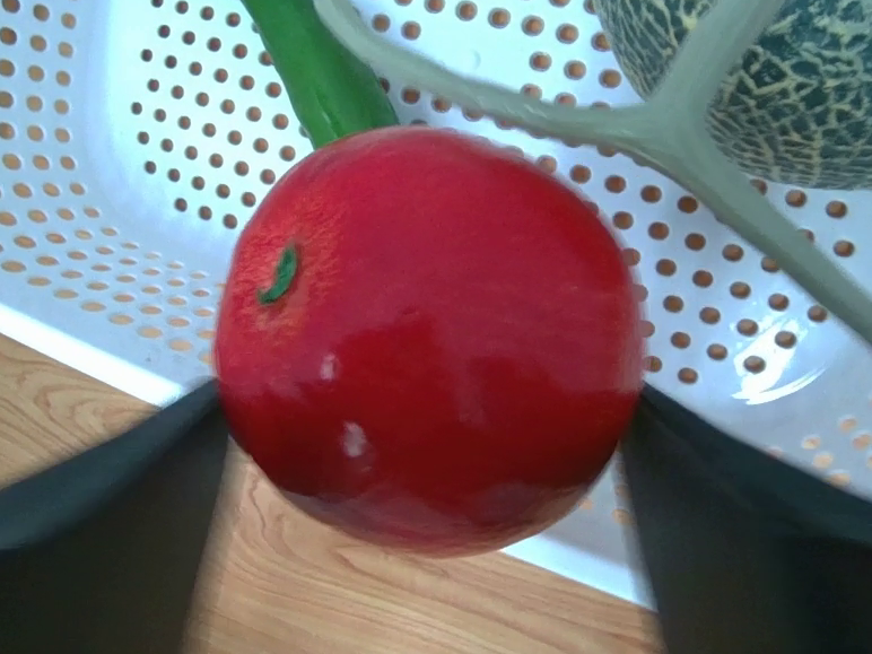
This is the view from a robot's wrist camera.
Q1. If this photo were cropped to just its right half, would most of the white basket at <75, 128> survive the crop?
A) no B) yes
A1. A

Q2. If you stood opposite the camera facing the lens, which side is the white basket at <75, 128> on, right or left?
A) left B) right
A2. B

